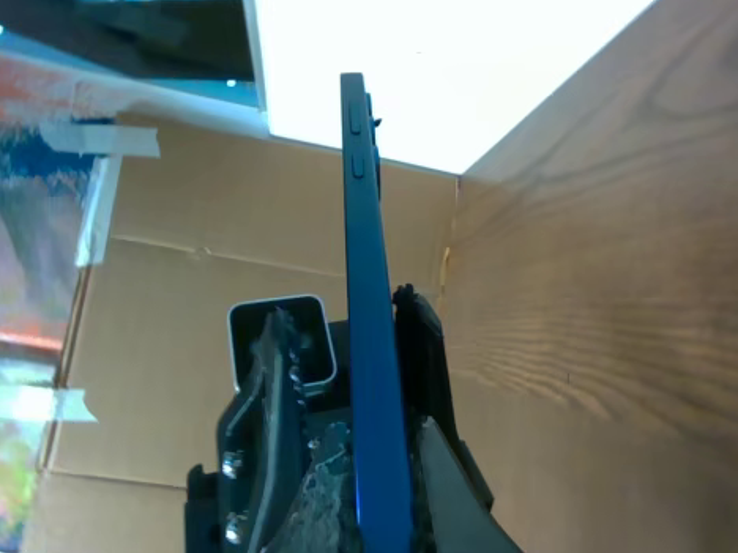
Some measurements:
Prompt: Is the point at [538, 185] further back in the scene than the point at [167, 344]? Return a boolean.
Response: false

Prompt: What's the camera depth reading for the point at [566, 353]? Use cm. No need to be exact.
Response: Looks like 46 centimeters.

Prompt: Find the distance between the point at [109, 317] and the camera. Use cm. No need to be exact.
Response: 81 centimeters or so.

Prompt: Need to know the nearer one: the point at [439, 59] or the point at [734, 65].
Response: The point at [734, 65] is nearer.

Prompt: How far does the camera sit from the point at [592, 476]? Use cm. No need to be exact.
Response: 39 centimeters from the camera.

